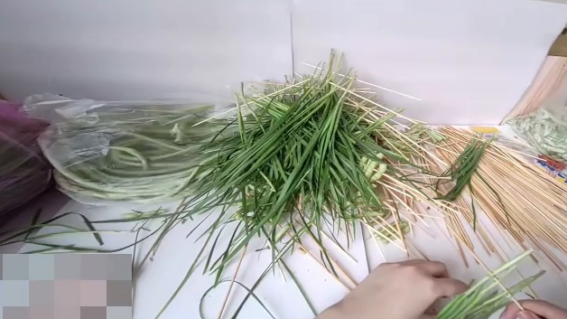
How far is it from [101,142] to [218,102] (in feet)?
0.603

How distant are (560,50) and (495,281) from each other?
0.622 metres

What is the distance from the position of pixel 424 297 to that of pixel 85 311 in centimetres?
45.5

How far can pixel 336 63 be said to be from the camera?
0.516m

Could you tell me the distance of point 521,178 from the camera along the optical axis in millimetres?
446

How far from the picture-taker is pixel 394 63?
52.1cm

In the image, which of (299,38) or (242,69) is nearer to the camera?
(299,38)

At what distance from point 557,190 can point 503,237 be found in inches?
7.52

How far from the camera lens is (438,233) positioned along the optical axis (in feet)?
1.274

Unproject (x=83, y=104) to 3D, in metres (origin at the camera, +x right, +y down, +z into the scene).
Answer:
(-0.256, -0.102, 0.473)

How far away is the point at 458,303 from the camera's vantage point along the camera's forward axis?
24.3 cm

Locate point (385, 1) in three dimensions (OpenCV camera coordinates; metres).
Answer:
(0.166, -0.355, 0.434)

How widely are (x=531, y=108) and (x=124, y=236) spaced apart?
2.820 feet

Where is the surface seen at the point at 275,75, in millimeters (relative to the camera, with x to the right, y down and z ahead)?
(-15, -214, 565)

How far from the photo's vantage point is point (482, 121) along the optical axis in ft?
2.019

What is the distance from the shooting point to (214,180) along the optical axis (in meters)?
0.483

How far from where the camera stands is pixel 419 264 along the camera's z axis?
0.979 feet

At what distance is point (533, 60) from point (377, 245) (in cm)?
57.7

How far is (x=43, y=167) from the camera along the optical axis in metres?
0.497
